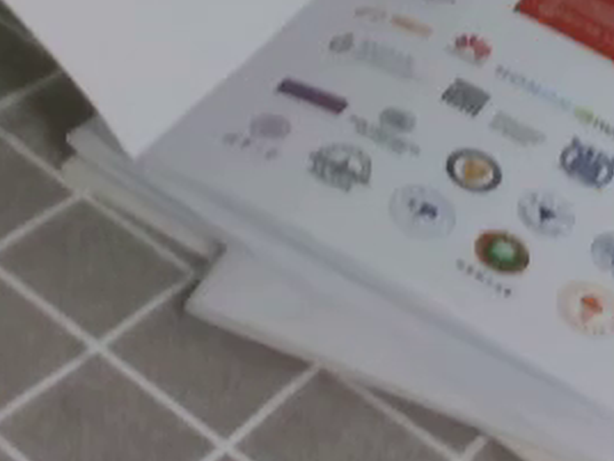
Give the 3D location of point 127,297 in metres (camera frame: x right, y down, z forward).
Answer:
(-0.042, 0.016, 0.326)

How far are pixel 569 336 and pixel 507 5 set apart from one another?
0.378 ft

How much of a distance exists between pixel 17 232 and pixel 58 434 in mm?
60

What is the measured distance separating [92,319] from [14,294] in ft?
0.064

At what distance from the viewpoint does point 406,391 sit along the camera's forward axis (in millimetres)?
310

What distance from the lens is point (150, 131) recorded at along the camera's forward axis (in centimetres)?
34.8

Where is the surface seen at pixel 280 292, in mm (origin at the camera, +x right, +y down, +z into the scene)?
(-6, 15, 326)

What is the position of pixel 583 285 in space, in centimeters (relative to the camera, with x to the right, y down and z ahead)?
(6.5, 1.3, 32.7)

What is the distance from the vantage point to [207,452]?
298 millimetres

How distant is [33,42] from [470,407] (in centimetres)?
16.4

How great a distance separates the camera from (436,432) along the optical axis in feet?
1.004

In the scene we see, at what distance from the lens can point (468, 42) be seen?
1.245 feet

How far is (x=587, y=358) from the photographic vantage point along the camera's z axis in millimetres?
313

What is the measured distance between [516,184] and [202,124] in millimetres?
81

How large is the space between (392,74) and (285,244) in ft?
0.210

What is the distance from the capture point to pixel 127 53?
345 mm

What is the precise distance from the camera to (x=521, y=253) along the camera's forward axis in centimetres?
33.1

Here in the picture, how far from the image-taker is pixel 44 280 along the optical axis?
0.328 meters
